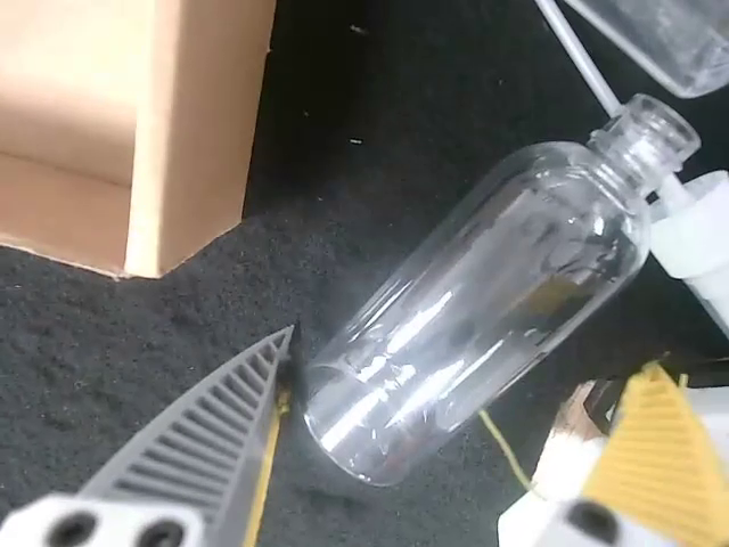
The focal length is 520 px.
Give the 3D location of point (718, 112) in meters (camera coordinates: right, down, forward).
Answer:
(0.098, -0.042, 0.138)

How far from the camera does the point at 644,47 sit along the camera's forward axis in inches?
4.99

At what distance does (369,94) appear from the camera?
0.156 metres

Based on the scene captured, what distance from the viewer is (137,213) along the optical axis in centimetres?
11.6

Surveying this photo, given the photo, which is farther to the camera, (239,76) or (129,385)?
(129,385)

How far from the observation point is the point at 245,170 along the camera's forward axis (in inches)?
6.66

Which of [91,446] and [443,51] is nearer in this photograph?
[443,51]

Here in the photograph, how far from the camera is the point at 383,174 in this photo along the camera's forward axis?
0.528ft

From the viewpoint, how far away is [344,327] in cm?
17.4

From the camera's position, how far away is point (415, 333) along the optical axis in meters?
0.146

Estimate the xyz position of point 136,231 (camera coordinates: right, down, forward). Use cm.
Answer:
(-4.9, -0.8, 11.7)

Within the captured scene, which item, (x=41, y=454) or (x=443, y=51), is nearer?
(x=443, y=51)

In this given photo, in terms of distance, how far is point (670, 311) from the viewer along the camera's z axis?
152mm

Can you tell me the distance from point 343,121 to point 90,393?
0.151m

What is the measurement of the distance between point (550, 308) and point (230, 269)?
0.348 feet

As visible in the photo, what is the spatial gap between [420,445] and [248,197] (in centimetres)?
9.6

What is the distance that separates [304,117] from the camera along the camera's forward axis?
0.163 m

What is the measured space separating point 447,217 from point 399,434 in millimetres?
66

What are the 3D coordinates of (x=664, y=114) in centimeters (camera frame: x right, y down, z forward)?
(7.3, -3.6, 12.1)

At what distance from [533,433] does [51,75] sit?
0.203 meters

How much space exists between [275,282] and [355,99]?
0.218 ft
